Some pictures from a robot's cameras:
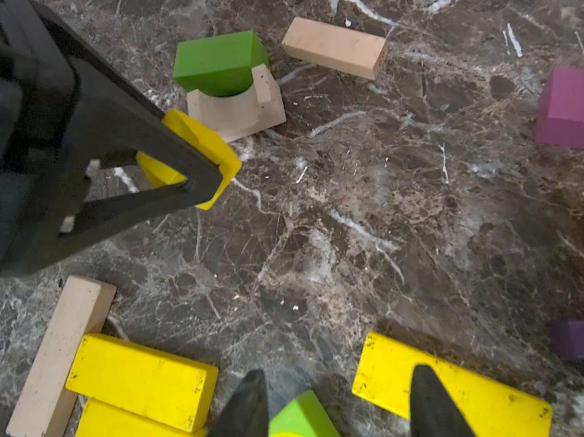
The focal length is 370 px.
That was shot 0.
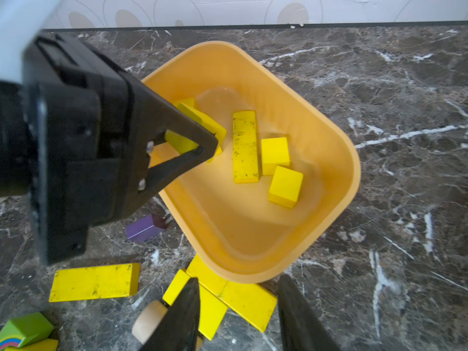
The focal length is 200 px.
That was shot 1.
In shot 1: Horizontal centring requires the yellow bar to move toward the right.
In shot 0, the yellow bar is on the left.
